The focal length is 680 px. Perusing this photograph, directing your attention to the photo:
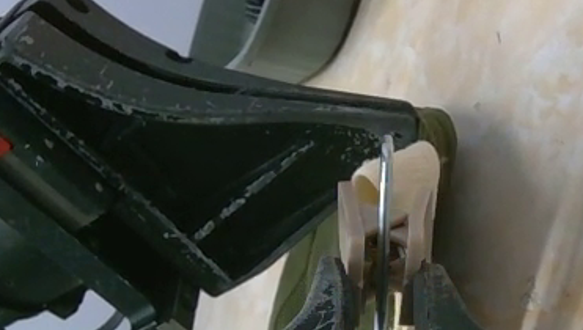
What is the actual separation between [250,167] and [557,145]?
0.340ft

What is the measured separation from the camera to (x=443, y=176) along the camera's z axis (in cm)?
28.2

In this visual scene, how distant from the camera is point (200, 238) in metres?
0.22

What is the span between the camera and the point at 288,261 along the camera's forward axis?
43.9 centimetres

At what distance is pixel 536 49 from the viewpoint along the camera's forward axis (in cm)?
25.0

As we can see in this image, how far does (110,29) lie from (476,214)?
0.14 m

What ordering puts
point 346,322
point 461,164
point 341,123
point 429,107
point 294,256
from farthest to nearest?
point 294,256, point 429,107, point 461,164, point 341,123, point 346,322

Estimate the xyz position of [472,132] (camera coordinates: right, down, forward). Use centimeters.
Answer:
(7.6, -1.4, 27.9)

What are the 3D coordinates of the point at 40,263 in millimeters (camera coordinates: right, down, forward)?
(-74, 30, 220)

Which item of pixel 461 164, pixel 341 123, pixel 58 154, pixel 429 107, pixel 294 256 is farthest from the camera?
pixel 294 256

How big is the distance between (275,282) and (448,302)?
373 millimetres

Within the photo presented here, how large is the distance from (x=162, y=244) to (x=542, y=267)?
0.397 ft

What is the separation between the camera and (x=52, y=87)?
19.1 centimetres

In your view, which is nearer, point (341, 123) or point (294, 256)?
point (341, 123)

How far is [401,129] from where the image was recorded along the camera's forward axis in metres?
0.22

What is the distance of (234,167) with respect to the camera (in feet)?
0.72

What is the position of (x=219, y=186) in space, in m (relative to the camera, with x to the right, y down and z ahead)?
(-0.022, 0.007, 0.221)

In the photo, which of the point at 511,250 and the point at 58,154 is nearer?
the point at 58,154

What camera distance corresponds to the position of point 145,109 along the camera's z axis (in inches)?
7.78

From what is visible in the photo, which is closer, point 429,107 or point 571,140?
point 571,140

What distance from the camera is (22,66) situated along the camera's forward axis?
187mm

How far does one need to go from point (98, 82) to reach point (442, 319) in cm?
12.8

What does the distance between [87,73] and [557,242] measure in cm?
14.9
